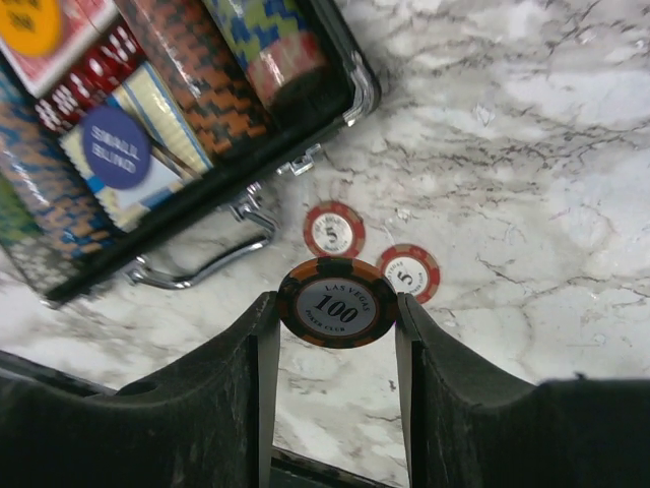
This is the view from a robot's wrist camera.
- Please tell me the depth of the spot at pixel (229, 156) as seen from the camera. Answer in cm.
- 23.5 centimetres
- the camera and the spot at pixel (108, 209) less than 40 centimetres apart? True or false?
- true
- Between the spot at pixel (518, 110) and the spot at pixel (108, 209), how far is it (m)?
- 0.252 metres
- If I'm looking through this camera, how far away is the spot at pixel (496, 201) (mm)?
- 231 millimetres
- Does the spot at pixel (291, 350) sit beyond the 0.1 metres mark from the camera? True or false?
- true
